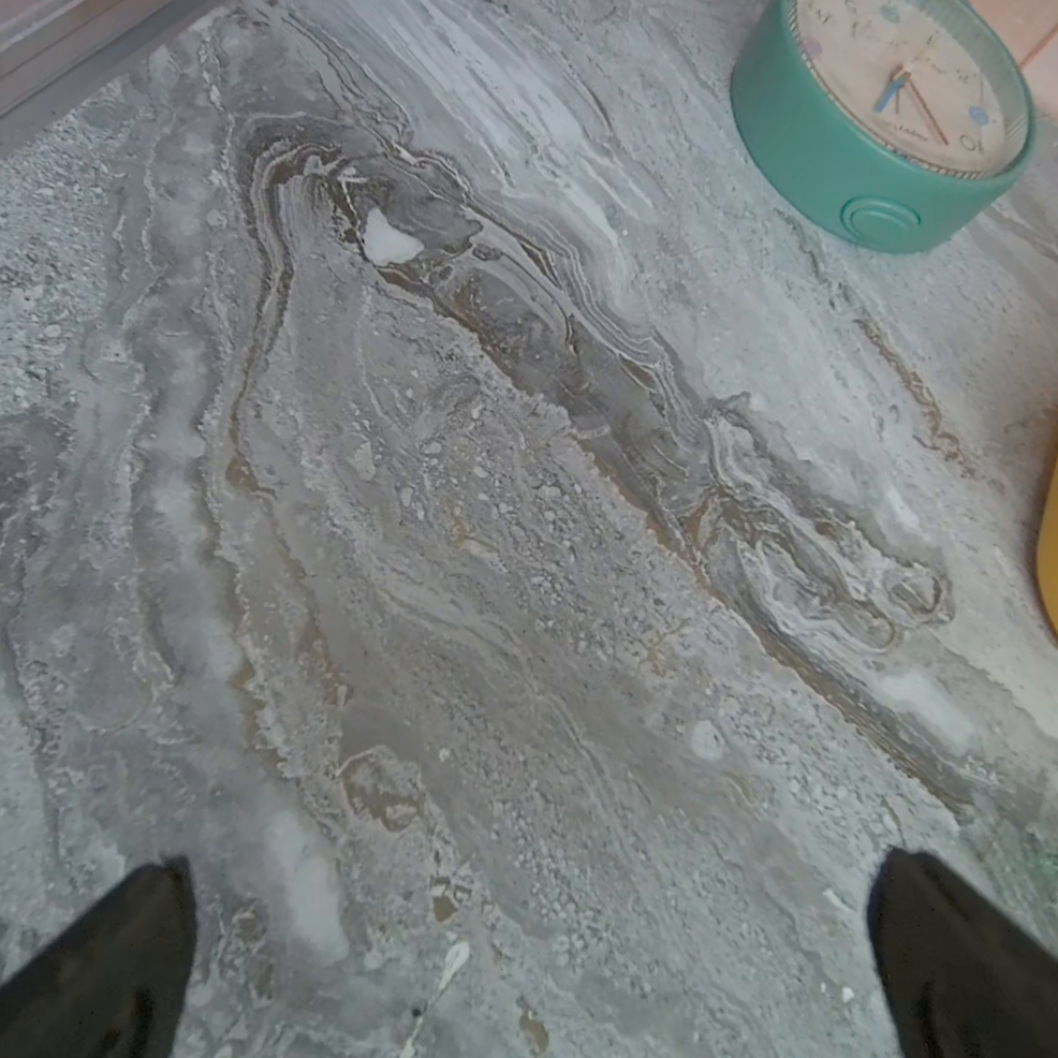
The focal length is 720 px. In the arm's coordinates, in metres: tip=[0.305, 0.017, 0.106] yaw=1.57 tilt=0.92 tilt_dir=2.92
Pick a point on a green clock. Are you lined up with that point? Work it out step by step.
Green clock: pixel (877, 81)
Where the gripper would land if it went straight down: (429, 854)
Offset right in the image ≈ 0.166 m
Offset up in the image ≈ 0.264 m
Image right, in the arm's axes = (cos(yaw), sin(yaw)) = (cos(1.57), sin(1.57)) = (0.001, 1.000)
Image up, in the arm's axes = (-sin(yaw), cos(yaw)) = (-1.000, 0.001)
Move = offset right * image right + offset up * image up = 0.166 * (0.001, 1.000) + 0.264 * (-1.000, 0.001) = (-0.264, 0.166) m
New position = tip + move = (0.305, 0.017) + (-0.264, 0.166) = (0.041, 0.183) m
Length of the move = sqrt((-0.264)^2 + 0.166^2) = 0.312 m
Lined up (within 0.02 m)? 0.312 >= 0.02, so no
